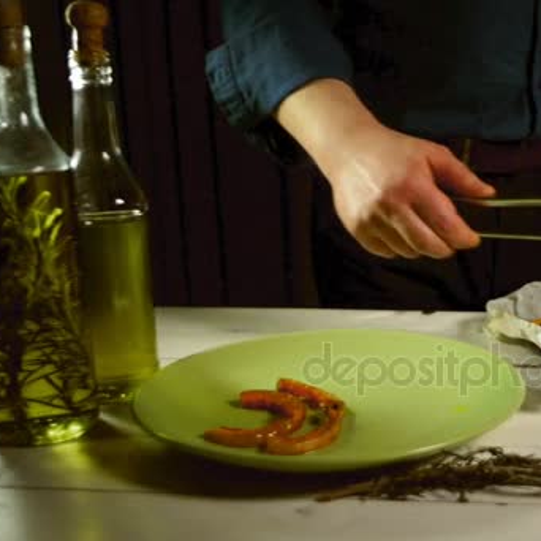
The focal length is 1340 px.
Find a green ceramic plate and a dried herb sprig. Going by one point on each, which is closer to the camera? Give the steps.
Green ceramic plate: pixel (351, 367), depth ≈ 100.9 cm
Dried herb sprig: pixel (513, 473), depth ≈ 82.8 cm
Comparison: 82.8 < 100.9
Closer to the camera: dried herb sprig
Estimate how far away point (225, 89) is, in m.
1.156
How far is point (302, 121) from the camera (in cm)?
107.9
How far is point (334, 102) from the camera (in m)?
1.062
